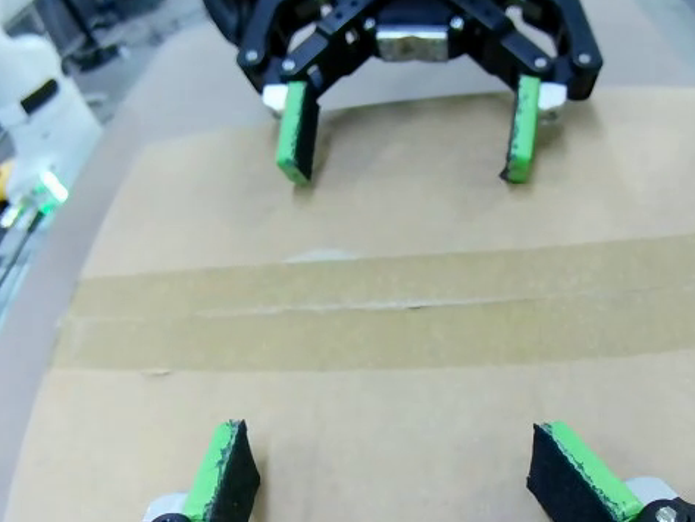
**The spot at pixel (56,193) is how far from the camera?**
0.628 meters

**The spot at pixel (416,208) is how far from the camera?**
0.205 meters

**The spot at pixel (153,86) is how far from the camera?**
0.581 meters

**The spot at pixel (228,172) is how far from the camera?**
0.244 meters

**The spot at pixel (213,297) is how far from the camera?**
0.197 meters

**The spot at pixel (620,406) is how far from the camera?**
0.135 meters

